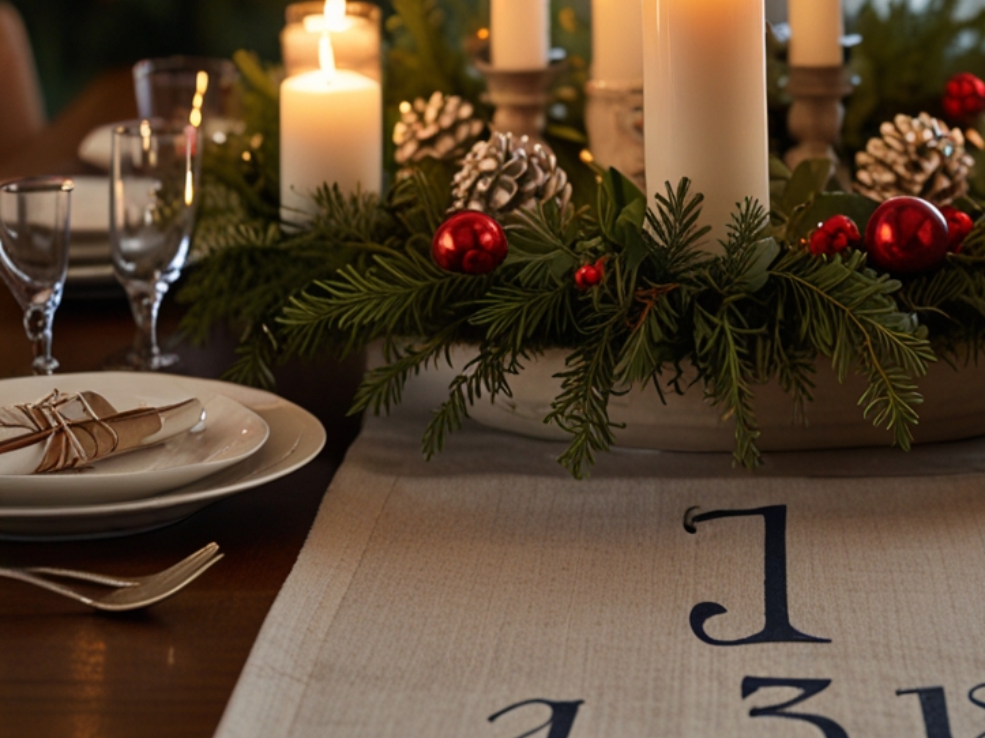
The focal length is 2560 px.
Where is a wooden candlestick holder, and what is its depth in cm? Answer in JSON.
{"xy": [816, 112], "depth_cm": 161.1}
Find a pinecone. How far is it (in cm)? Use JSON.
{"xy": [916, 161], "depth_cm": 152.8}
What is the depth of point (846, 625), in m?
1.230
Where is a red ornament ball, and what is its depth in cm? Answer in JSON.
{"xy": [908, 236], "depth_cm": 138.1}
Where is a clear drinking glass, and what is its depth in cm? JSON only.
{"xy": [151, 222], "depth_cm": 154.9}
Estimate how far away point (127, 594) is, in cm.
126.5
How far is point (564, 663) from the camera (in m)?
1.200
